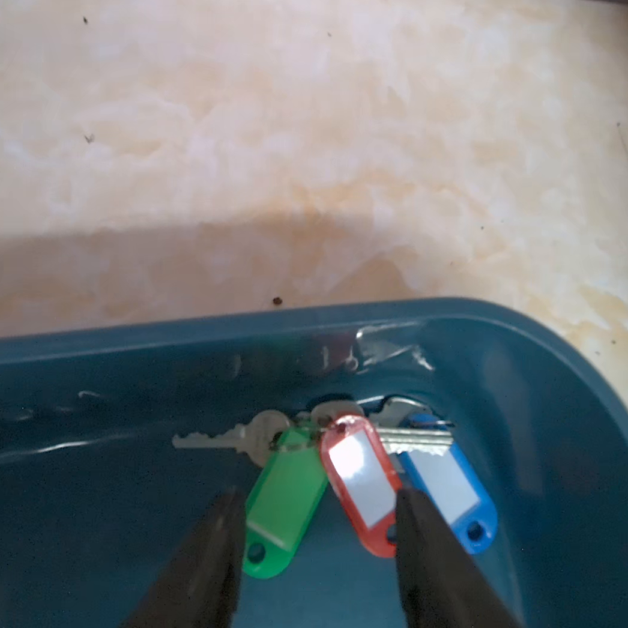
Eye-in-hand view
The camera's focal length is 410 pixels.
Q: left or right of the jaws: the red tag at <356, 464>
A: From what I can see, right.
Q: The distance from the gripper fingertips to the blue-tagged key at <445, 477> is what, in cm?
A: About 7.4 centimetres straight-line.
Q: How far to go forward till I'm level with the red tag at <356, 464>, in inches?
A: 1.5 inches from the fingertips.
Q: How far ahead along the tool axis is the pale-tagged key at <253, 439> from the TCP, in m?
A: Estimated 0.043 metres.
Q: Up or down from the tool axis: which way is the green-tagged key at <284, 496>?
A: It's down in the gripper's frame.
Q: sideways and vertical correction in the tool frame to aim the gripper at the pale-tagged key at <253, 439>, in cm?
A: Move the gripper 2.3 centimetres left and 2.4 centimetres down.
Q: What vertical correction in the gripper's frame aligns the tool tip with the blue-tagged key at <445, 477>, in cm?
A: For the arm to point straight at the blue-tagged key at <445, 477>, its up/down shift in gripper coordinates is 3.9 centimetres down.
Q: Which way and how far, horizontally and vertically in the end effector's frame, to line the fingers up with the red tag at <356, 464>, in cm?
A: The alignment correction needed for the red tag at <356, 464> in the gripper's frame is 1.4 centimetres right and 2.9 centimetres down.
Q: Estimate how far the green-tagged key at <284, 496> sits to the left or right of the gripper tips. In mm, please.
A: 11 millimetres left or so.
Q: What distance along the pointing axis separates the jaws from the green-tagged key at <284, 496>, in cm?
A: Looks like 3.0 centimetres.
